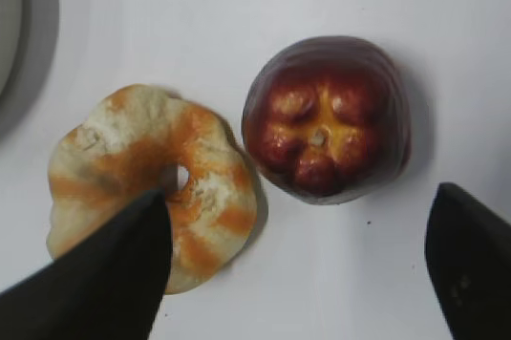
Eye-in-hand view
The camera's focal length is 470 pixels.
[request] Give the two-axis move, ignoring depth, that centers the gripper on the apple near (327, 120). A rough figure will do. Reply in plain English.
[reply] To face the apple near (327, 120) head-on, the hand should translate 1 cm to the right and 1 cm up.
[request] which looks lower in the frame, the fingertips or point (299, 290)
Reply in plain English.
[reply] In the frame, point (299, 290) appears lower than the fingertips.
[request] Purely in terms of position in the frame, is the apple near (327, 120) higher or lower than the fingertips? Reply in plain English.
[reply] In the frame, the apple near (327, 120) appears higher than the fingertips.
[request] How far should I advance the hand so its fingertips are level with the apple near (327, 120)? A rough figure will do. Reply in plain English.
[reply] Measured along the approach axis, the fingertips are short of the apple near (327, 120) by 4 cm.
